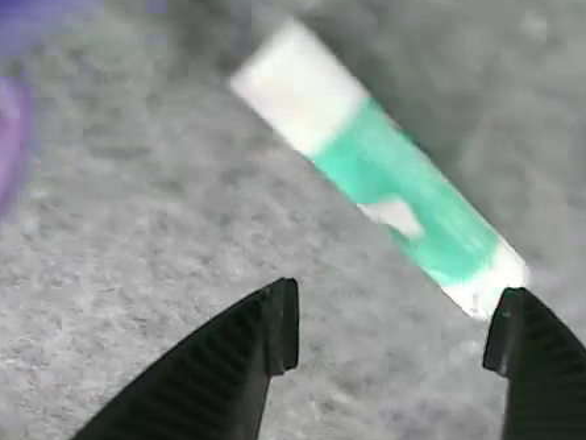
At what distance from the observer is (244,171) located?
0.527 feet

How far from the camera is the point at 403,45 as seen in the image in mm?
135

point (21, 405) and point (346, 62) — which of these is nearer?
point (346, 62)

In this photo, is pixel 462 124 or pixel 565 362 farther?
pixel 462 124

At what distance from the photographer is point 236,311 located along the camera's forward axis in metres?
0.12

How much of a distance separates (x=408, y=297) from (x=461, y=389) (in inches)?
1.76

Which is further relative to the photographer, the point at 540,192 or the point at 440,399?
the point at 440,399

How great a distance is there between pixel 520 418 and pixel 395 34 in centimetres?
8.5

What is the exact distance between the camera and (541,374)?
0.327 ft

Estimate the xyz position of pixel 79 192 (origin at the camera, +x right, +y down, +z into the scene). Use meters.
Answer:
(-0.060, -0.008, 0.173)

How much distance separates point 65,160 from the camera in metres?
0.17

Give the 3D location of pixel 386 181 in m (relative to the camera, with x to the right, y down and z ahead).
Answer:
(0.023, -0.010, 0.148)

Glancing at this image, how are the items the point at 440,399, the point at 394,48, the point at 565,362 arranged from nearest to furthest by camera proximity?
the point at 565,362 < the point at 394,48 < the point at 440,399

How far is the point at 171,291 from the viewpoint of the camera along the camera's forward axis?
192mm

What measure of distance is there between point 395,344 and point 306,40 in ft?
0.34

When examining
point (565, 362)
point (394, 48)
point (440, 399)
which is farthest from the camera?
point (440, 399)

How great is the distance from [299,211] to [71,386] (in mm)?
122

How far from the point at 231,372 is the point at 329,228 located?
69 mm

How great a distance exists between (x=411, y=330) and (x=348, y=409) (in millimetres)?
46

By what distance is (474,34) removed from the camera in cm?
13.1

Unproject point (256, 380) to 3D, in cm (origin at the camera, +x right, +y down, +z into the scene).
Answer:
(-0.7, 2.9, 11.2)

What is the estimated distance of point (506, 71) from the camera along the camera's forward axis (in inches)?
5.30

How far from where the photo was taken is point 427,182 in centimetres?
15.0
